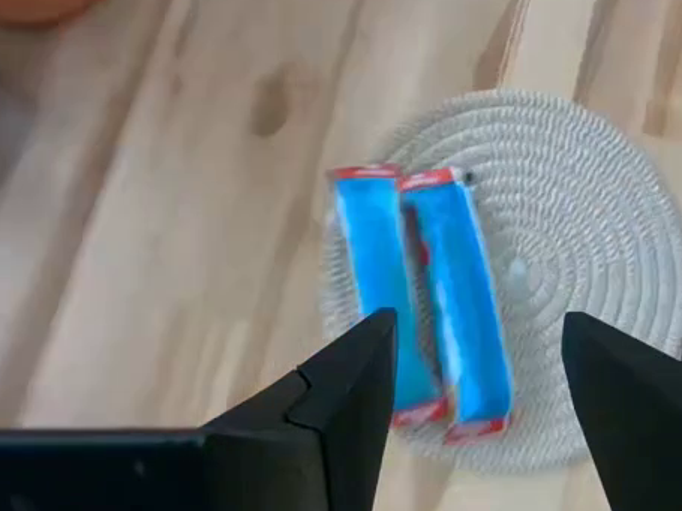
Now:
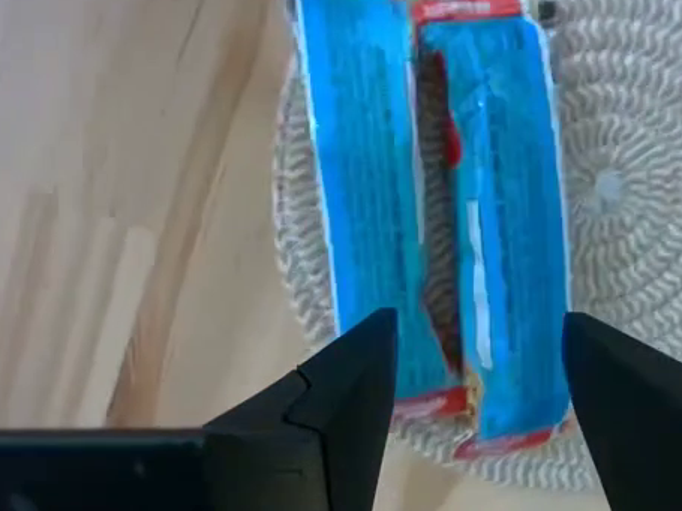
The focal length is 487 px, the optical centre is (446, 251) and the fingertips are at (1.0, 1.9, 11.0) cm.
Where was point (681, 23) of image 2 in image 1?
[543, 175]
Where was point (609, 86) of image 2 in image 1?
[509, 212]
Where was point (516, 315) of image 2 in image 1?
[472, 344]
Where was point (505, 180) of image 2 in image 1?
[456, 269]
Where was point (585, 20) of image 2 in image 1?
[490, 179]
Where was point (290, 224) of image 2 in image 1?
[332, 308]
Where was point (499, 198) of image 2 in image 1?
[453, 279]
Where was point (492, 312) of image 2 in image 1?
[458, 342]
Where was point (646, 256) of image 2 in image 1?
[547, 307]
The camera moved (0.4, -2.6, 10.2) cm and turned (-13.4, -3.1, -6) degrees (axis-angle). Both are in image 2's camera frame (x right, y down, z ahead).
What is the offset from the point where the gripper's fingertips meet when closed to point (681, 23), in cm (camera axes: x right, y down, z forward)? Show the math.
In image 1: (543, 175)
Lens distortion: small
With the camera's turn undone = (543, 175) rotated by (13.4, 3.1, 6) degrees = (592, 63)
Disparity in x = 592 - 681 = -89 px
Pixels from centre = 592 - 446 = 146 px
Depth = (focal length * move right - pixels from centre * move ahead) / disparity = (487 * 0.4 - 146 * 10.2) / (-89) = (194.8 - 1489.2) / (-89) = -1294.4 / (-89) = 14.5 cm
Right of the camera = (x - centre x) * depth / focal length = (681 - 446) * 14.5 / 487 = 7.0 cm
Down from the camera = (y - centre y) * depth / focal length = (23 - 251) * 14.5 / 487 = -6.8 cm
From the fingertips = (right, down, depth) - fingertips = (7.0, -6.8, 14.5) - (1.0, 1.9, 11.0) = (6.0, -8.7, 3.5) cm
Is that point where the fingertips would close? no
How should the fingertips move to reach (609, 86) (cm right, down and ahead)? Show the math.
In image 1: (509, 212)
Lens distortion: small
With the camera's turn undone = (509, 212) rotated by (13.4, 3.1, 6) degrees = (550, 101)
Disparity in x = 550 - 609 = -59 px
Pixels from centre = 550 - 446 = 104 px
Depth = (focal length * move right - pixels from centre * move ahead) / disparity = (487 * 0.4 - 104 * 10.2) / (-59) = (194.8 - 1060.8) / (-59) = -866 / (-59) = 14.7 cm
Right of the camera = (x - centre x) * depth / focal length = (609 - 446) * 14.7 / 487 = 4.9 cm
Down from the camera = (y - centre y) * depth / focal length = (86 - 251) * 14.7 / 487 = -5.0 cm
From the fingertips = (right, down, depth) - fingertips = (4.9, -5.0, 14.7) - (1.0, 1.9, 11.0) = (3.9, -6.9, 3.7) cm
Is that point where the fingertips would close? no
